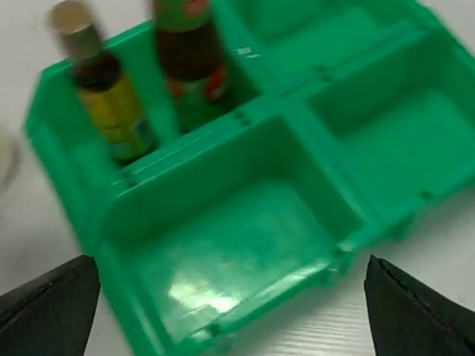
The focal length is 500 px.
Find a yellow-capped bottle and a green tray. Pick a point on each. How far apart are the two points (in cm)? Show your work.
Yellow-capped bottle: pixel (188, 40), depth ≈ 32.9 cm
Green tray: pixel (367, 119), depth ≈ 43.8 cm
Gap across the image ≈ 14.6 cm
Depth gap = 43.8 - 32.9 = 10.9 cm
Total distance = sqrt(gap across the image^2 + depth gap^2) = sqrt(14.6^2 + 10.9^2) = 18.2 cm
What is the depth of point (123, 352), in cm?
36.8
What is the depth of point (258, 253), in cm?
39.2
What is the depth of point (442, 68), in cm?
43.3
